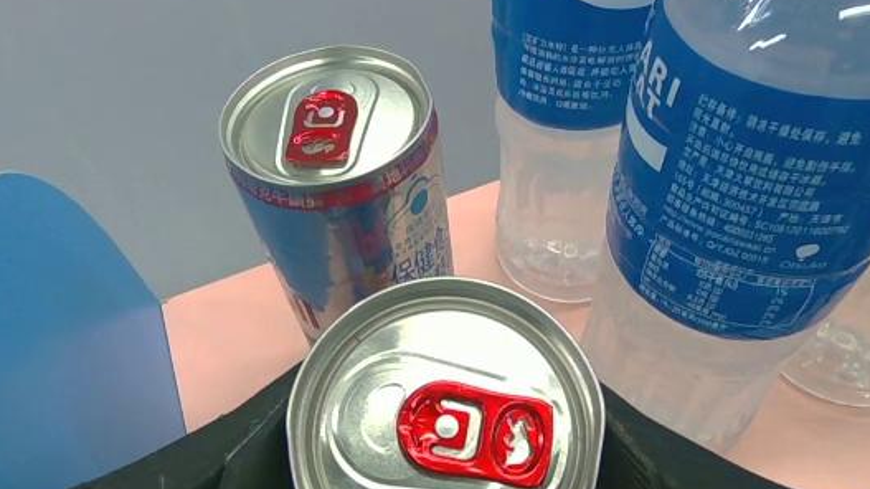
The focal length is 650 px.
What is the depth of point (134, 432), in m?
0.198
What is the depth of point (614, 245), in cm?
16.6
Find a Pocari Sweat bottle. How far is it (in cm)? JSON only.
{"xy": [814, 53], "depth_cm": 10.6}
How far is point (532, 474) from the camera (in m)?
0.100
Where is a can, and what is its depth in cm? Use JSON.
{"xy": [448, 403], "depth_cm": 10.6}
